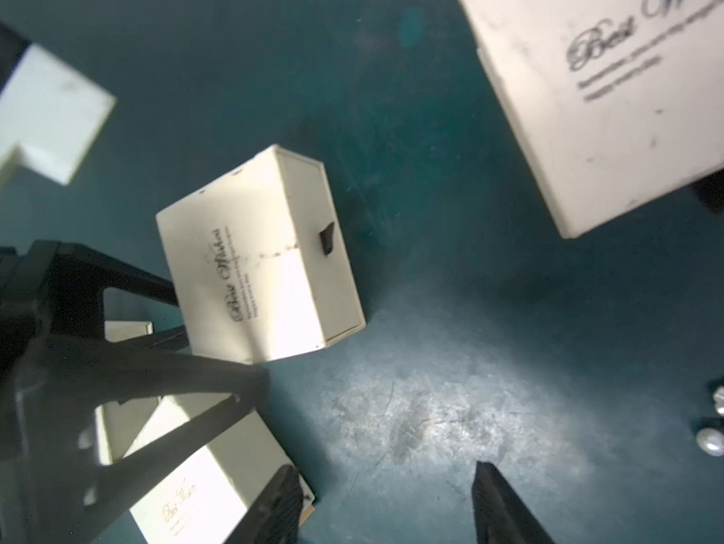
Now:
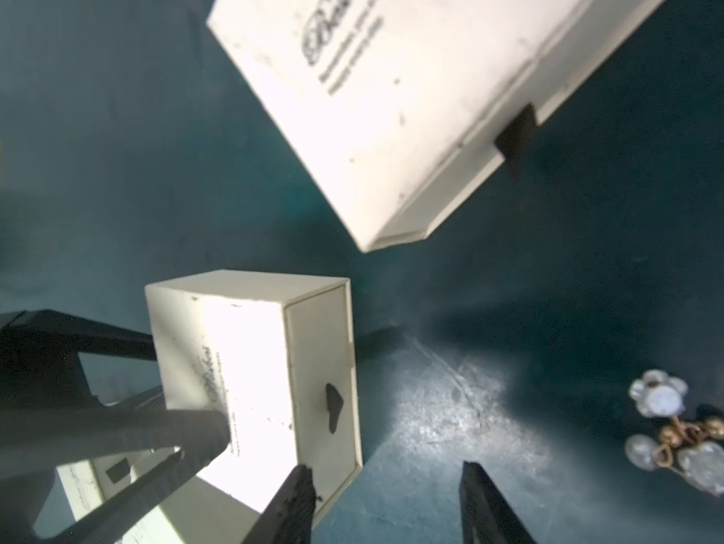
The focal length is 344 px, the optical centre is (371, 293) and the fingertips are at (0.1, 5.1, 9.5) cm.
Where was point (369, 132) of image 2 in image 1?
[616, 143]
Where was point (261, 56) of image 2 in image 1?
[519, 45]
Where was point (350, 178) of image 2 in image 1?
[583, 173]
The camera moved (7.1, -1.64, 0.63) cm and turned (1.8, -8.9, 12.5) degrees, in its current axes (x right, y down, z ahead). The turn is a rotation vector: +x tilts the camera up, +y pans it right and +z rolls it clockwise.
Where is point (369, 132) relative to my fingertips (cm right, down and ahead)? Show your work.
In image 1: (616, 143)
Lens distortion: small
Without the rotation = (616, 143) rotated by (-1.8, 8.9, -12.5) degrees = (657, 77)
Disparity in x = 657 - 369 = 288 px
Pixels from centre = 657 - 371 = 286 px
Depth = (focal length · move right - pixels from centre · move ahead) / disparity = (344 · 7.1 - 286 · 0.63) / 288 = (2442.4 - 180.18) / 288 = 2262.22 / 288 = 7.9 cm
Right of the camera ≈ 0.0 cm
Down from the camera ≈ -3.4 cm
From the fingertips = (right, down, depth) - fingertips = (0.0, -3.4, 7.9) - (0.1, 5.1, 9.5) = (-0.1, -8.5, -1.6) cm
Is that point where the fingertips would close? no
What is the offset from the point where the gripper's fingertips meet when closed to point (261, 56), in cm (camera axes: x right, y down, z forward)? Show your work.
In image 1: (519, 45)
Lens distortion: small
Without the rotation = (519, 45) rotated by (-1.8, 8.9, -12.5) degrees = (521, 12)
Disparity in x = 521 - 261 = 260 px
Pixels from centre = 521 - 371 = 150 px
Depth = (focal length · move right - pixels from centre · move ahead) / disparity = (344 · 7.1 - 150 · 0.63) / 260 = (2442.4 - 94.5) / 260 = 2347.9 / 260 = 9.0 cm
Right of the camera ≈ -2.9 cm
Down from the camera ≈ -5.8 cm
From the fingertips = (right, down, depth) - fingertips = (-2.9, -5.8, 9.0) - (0.1, 5.1, 9.5) = (-3.0, -10.9, -0.5) cm
Is that point where the fingertips would close? no
